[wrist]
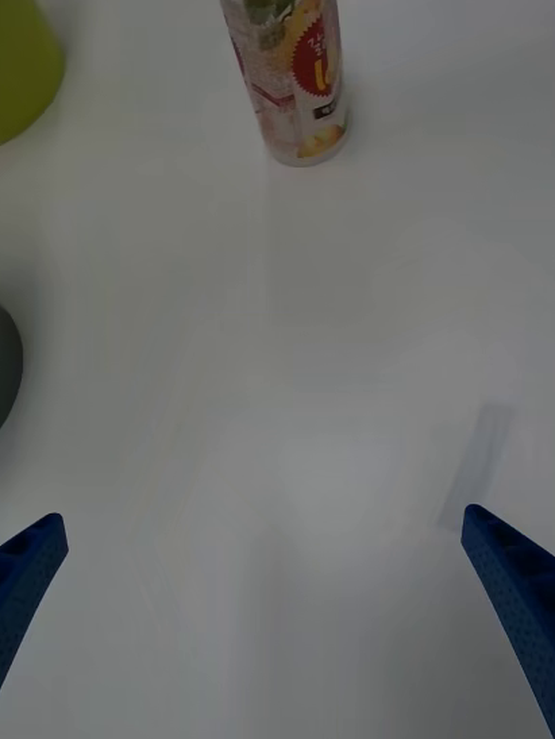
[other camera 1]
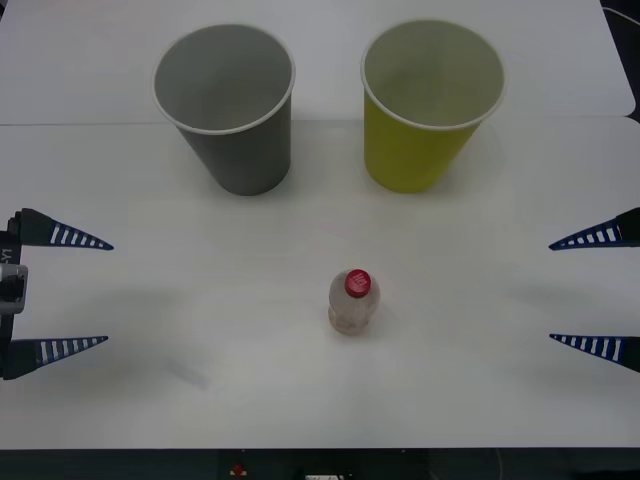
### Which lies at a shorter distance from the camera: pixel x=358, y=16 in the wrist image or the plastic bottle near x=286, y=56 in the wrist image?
plastic bottle near x=286, y=56 in the wrist image

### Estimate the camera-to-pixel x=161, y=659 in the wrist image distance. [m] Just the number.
0.311

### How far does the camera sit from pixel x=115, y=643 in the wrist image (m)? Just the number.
0.319

